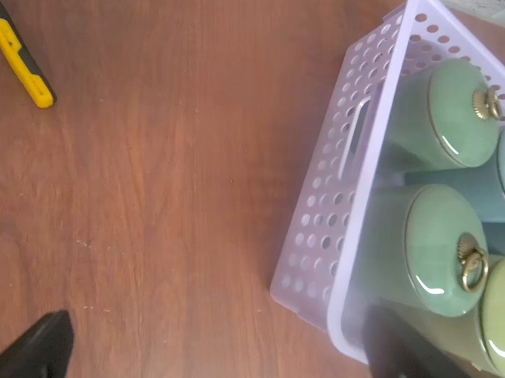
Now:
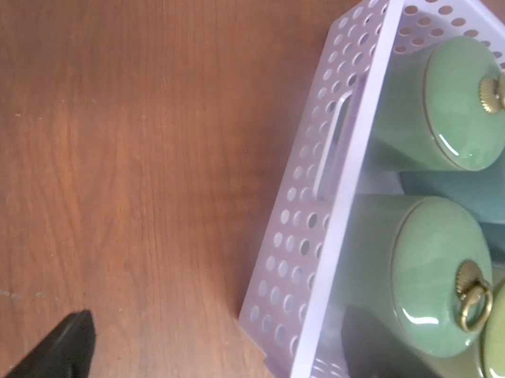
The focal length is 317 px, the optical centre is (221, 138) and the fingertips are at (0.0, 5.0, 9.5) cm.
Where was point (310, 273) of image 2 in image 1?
[339, 237]
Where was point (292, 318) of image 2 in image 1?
[323, 275]
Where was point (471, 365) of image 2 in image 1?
[473, 335]
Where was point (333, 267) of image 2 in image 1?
[358, 234]
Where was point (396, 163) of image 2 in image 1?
[406, 163]
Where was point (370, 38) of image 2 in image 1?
[384, 56]
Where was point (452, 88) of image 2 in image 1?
[451, 99]
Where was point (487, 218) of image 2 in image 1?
[483, 217]
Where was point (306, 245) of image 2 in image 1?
[333, 218]
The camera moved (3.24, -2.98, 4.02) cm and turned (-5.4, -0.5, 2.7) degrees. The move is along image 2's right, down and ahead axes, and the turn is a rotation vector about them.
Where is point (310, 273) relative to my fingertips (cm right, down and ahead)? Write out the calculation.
In image 1: (339, 237)
Lens distortion: small
Without the rotation = (339, 237) rotated by (5.4, 0.5, -2.7) degrees = (343, 200)
Parallax in y = 200 - 273 = -73 px
Pixels from centre = 200 - 138 = 62 px
Depth = (focal length * move down - pixels from centre * move ahead) / parallax = (317 * (-2.98) - 62 * 4.02) / (-73) = (-944.66 - 249.24) / (-73) = -1193.9 / (-73) = 16.4 cm
Right of the camera: about 4.6 cm
Down from the camera: about 6.5 cm
From the fingertips = (right, down, depth) - fingertips = (4.6, 6.5, 16.4) - (0.0, 5.0, 9.5) = (4.6, 1.5, 6.9) cm
Would closing now pinch that exact spot? no
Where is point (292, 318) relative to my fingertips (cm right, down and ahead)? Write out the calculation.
In image 1: (323, 275)
Lens distortion: small
Without the rotation = (323, 275) rotated by (5.4, 0.5, -2.7) degrees = (328, 236)
Parallax in y = 236 - 318 = -82 px
Pixels from centre = 236 - 138 = 98 px
Depth = (focal length * move down - pixels from centre * move ahead) / parallax = (317 * (-2.98) - 98 * 4.02) / (-82) = (-944.66 - 393.96) / (-82) = -1338.62 / (-82) = 16.3 cm
Right of the camera: about 3.6 cm
Down from the camera: about 8.7 cm
From the fingertips = (right, down, depth) - fingertips = (3.6, 8.7, 16.3) - (0.0, 5.0, 9.5) = (3.6, 3.7, 6.8) cm
Would closing now pinch that exact spot? no
